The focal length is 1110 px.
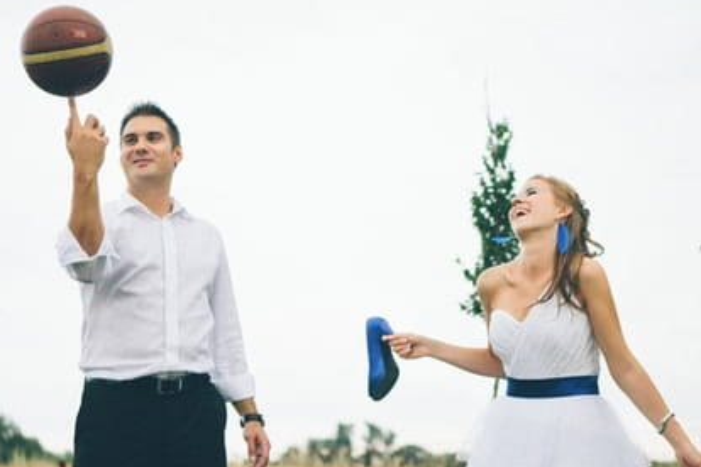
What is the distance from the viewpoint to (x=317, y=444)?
70.9 feet

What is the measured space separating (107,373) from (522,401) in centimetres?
161

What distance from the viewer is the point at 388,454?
51.0 feet

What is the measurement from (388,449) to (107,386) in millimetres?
13025

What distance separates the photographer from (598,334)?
14.2ft

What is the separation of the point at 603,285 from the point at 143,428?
6.05 feet

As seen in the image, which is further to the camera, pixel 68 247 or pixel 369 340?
pixel 369 340

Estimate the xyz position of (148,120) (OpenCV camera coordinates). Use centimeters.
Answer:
(-82, -45, 452)

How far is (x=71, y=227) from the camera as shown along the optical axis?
3.94m

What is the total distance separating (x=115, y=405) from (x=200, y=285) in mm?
584

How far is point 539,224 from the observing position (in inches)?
181

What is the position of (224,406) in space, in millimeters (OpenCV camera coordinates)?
(-488, 672, 4292)

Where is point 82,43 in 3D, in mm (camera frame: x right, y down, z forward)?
(-1052, -746, 4404)

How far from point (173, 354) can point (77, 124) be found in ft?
2.97

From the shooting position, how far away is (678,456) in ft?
14.1

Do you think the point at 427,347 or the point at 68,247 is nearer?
the point at 68,247

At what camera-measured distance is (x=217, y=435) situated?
418 cm

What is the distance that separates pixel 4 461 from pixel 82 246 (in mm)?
13167

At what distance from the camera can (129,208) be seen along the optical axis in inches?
172

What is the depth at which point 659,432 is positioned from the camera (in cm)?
435

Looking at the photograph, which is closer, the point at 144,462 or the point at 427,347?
the point at 144,462
